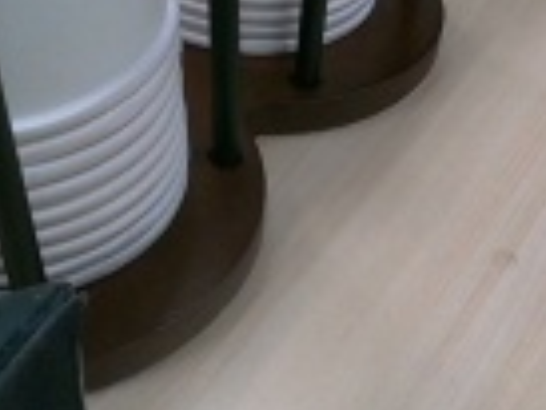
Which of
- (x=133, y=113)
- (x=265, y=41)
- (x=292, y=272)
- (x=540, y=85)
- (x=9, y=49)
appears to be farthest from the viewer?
(x=540, y=85)

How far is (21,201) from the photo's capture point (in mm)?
144

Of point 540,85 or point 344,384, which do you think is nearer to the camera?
point 344,384

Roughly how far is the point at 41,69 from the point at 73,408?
0.069 m

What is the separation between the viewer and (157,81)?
0.169 metres

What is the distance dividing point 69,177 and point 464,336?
91 millimetres

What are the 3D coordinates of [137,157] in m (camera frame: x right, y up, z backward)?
(-0.026, 0.009, -0.172)

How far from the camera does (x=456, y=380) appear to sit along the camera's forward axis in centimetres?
18.2

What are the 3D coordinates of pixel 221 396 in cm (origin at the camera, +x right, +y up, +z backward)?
(-1.1, -3.9, -17.6)

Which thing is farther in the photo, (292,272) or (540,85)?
(540,85)

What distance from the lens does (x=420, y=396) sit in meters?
0.178

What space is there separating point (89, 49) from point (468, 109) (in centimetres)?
13.2

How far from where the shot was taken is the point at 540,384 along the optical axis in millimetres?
182

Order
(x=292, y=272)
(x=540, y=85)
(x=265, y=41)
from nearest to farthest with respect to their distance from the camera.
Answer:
(x=292, y=272) < (x=265, y=41) < (x=540, y=85)

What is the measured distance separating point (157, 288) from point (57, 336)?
0.090 metres

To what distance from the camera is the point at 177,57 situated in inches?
7.06

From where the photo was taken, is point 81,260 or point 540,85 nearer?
point 81,260

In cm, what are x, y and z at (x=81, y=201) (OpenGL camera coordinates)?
(-3.6, 0.0, -16.7)

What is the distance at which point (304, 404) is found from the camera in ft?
0.576

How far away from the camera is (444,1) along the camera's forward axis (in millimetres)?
292

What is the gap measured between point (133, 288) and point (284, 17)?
9.1cm

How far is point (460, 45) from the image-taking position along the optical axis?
0.273 meters

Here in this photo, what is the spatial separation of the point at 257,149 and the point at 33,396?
0.136 metres
